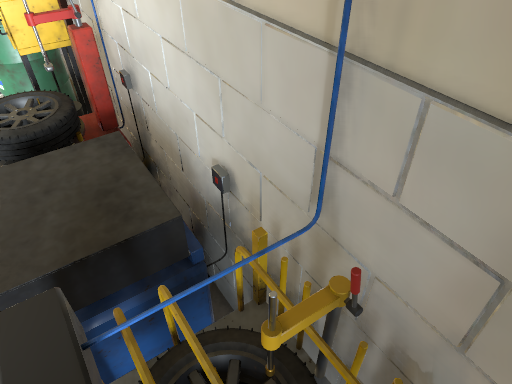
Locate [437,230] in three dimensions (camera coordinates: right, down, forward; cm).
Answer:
(32.1, 6.8, 67.7)

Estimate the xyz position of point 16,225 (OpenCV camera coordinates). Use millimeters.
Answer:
(-757, 106, 1209)

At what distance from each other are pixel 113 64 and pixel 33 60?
1397mm

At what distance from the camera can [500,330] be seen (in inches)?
25.08

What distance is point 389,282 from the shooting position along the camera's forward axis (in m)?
0.838

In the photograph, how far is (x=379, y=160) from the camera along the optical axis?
0.726 metres

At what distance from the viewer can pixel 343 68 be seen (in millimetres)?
715

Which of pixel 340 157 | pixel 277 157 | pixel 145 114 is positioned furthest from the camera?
pixel 145 114

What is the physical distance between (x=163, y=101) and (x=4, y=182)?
0.703 m

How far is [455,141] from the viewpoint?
0.577m

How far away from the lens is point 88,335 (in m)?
1.275

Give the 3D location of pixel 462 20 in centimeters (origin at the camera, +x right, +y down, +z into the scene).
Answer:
(28.3, -23.5, 52.3)

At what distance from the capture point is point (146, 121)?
2.121 meters

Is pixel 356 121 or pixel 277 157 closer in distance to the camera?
pixel 356 121

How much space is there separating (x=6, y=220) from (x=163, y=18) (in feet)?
2.824

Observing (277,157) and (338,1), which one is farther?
(277,157)

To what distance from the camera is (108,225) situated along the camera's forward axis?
120.7 cm

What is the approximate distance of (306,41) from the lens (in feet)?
2.556

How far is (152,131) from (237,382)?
1446 millimetres

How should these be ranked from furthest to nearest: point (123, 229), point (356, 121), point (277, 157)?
1. point (123, 229)
2. point (277, 157)
3. point (356, 121)

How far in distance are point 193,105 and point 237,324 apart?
0.797 meters

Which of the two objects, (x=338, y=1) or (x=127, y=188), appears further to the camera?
(x=127, y=188)

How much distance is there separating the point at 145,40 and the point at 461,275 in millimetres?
1477
